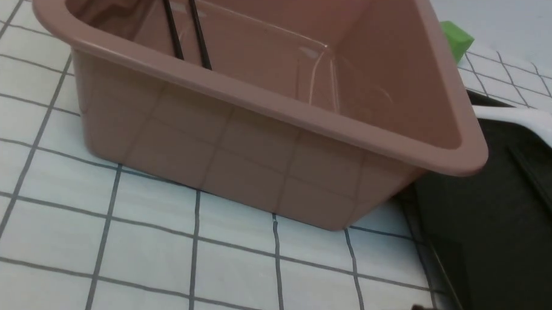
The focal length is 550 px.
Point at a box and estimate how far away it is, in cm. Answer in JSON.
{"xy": [232, 148], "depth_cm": 28.0}
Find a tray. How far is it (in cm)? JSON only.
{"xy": [504, 245], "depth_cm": 36.3}
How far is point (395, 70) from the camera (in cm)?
37.4
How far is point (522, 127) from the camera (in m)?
0.494
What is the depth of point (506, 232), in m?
0.374
